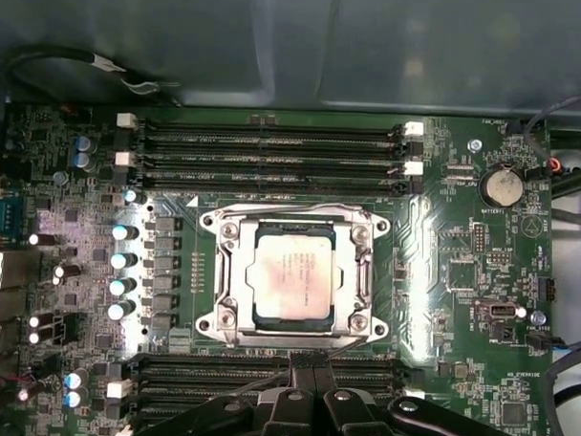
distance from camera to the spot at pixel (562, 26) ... 12.9 centimeters
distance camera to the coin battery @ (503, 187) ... 20.4 centimeters
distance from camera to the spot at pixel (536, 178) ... 20.7 centimeters
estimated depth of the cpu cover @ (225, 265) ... 20.0 centimeters
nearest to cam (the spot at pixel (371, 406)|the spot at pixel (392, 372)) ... the spot at pixel (371, 406)
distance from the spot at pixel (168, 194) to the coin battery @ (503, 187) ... 18.1 centimeters
